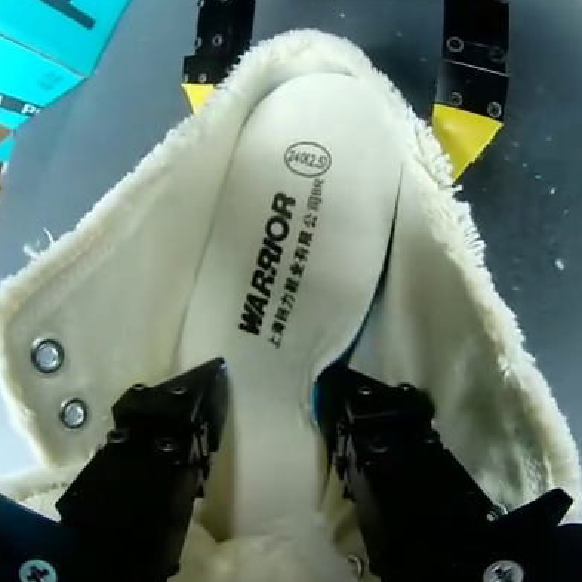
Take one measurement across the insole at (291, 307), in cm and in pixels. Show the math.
Actual span ≈ 5.7 cm
Endpoints: (196, 282), (361, 326)
Span in pixels = sqrt((361 - 196)^2 + (326 - 282)^2) = 171 px
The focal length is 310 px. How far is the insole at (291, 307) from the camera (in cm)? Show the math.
Distance = focal length * actual span / span in pixels = 310 * 5.7 / 171 = 10.3 cm
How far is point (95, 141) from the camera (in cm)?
21.3
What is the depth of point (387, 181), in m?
0.09
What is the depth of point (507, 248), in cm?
9.2
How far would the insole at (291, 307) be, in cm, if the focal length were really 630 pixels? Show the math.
Distance = focal length * actual span / span in pixels = 630 * 5.7 / 171 = 21.0 cm
